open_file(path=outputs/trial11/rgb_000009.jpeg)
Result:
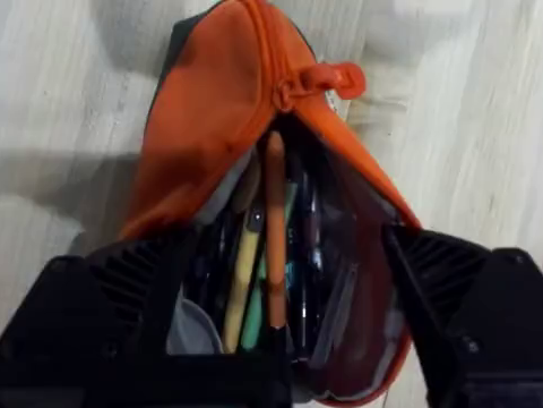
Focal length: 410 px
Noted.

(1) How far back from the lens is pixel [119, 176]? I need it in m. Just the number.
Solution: 0.239
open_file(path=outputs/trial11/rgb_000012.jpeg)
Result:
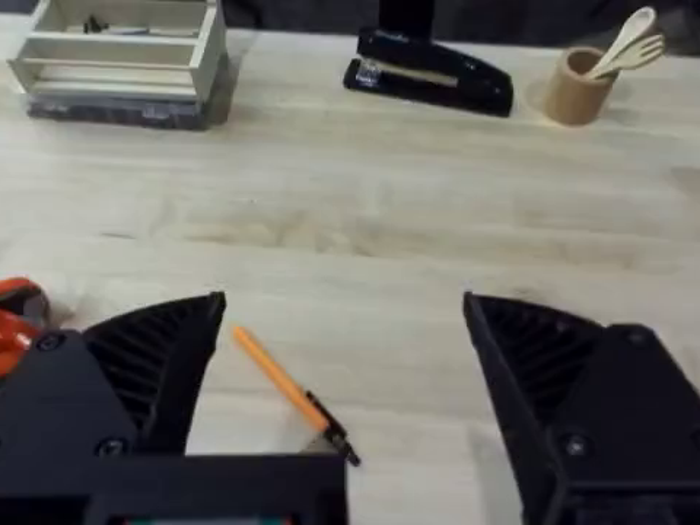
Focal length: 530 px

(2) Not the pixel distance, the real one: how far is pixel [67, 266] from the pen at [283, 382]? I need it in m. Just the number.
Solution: 0.224
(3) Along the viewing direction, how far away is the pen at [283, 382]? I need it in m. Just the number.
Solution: 0.407
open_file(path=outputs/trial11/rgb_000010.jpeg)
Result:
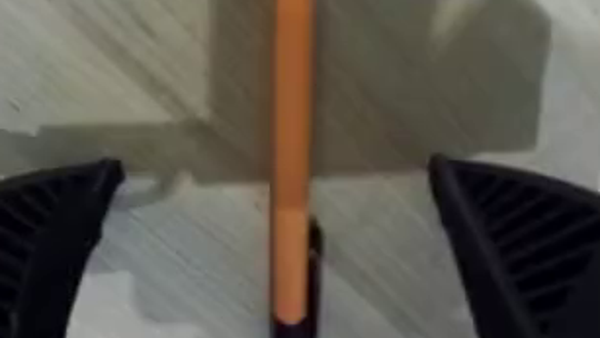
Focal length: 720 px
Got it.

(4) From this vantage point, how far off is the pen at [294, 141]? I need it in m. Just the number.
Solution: 0.198
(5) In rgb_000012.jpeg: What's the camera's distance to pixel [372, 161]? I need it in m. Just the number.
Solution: 0.537
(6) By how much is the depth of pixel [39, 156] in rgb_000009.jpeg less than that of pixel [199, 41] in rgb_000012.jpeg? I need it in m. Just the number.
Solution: 0.285
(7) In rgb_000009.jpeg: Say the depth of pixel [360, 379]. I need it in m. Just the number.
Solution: 0.200
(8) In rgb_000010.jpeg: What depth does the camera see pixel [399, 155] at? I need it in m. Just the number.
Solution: 0.212
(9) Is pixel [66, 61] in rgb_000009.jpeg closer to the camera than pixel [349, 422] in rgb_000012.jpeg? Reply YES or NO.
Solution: YES
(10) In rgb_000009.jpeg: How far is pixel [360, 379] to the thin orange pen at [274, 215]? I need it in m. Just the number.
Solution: 0.090
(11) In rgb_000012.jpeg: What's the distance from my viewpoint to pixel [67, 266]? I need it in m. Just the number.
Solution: 0.465
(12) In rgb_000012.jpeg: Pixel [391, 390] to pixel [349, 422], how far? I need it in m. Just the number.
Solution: 0.041
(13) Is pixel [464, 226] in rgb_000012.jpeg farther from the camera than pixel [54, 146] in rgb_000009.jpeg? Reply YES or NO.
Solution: YES
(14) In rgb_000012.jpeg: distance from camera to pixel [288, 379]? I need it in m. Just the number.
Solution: 0.408
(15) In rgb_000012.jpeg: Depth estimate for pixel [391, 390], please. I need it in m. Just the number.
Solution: 0.413
